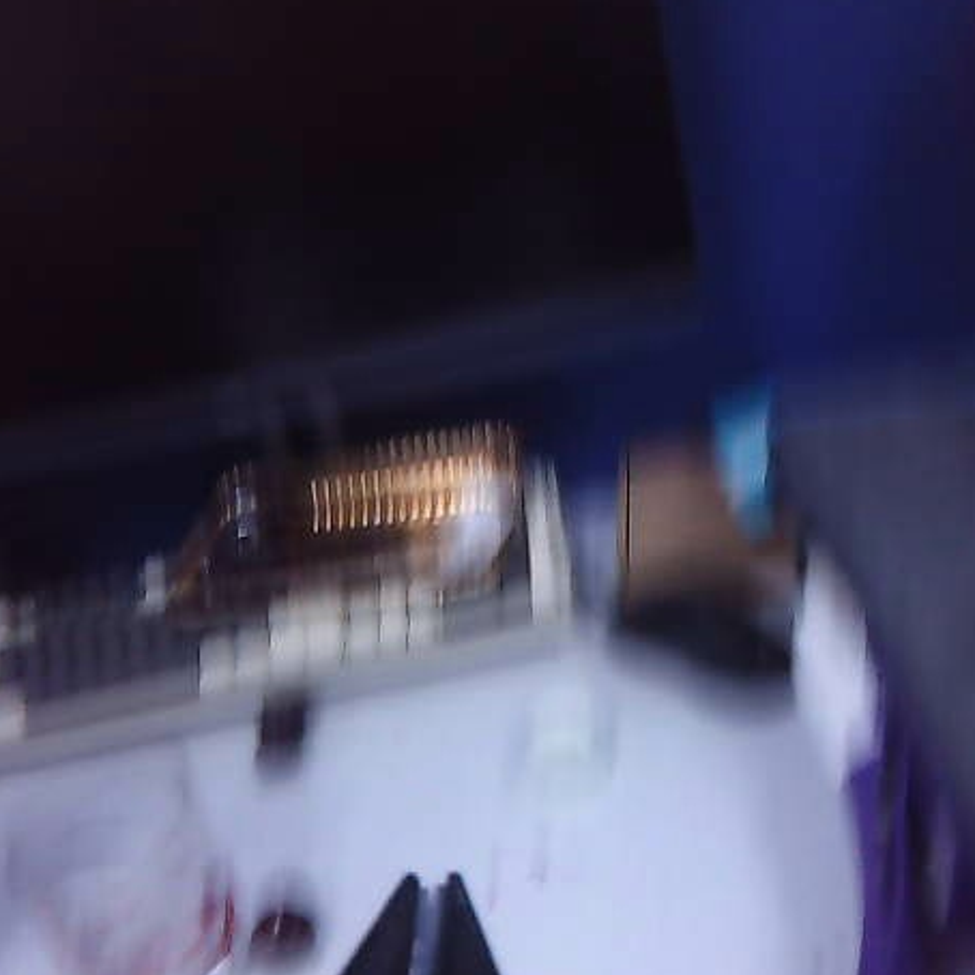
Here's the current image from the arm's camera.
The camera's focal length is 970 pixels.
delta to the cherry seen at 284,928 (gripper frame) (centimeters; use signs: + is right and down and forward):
(-10.5, 32.2, 21.8)
